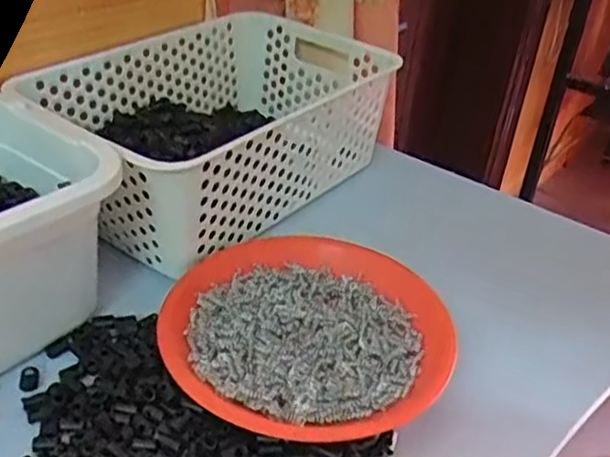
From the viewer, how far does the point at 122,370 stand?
42.9 centimetres

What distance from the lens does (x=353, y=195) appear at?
67.4 centimetres

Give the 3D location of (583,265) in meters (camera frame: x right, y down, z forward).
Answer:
(0.260, 0.035, 0.624)

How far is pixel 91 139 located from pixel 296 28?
306mm

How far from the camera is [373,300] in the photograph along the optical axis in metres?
0.495

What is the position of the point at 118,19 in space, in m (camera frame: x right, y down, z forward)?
(-0.192, -0.215, 0.691)

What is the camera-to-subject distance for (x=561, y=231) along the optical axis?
0.613 metres

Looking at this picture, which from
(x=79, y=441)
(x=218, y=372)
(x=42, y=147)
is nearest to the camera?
(x=79, y=441)

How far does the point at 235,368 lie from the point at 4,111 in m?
0.253

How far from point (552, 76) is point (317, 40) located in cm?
115.4

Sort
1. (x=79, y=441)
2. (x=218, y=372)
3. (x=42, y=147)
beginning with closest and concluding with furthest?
(x=79, y=441) → (x=218, y=372) → (x=42, y=147)

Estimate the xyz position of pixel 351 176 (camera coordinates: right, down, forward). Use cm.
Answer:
(4.6, -5.1, 65.9)

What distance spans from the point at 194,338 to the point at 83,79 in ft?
0.893

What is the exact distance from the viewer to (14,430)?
38.9 centimetres

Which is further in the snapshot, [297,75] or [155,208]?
[297,75]

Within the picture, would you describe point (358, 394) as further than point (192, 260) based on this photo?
No

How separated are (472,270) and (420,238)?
0.201ft

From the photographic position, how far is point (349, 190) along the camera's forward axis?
67.2 centimetres

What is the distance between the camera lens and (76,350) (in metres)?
0.445

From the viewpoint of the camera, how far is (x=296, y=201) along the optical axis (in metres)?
0.586

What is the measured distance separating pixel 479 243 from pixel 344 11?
26.8 cm

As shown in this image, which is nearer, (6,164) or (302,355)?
(302,355)

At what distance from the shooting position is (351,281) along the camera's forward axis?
50.8 centimetres
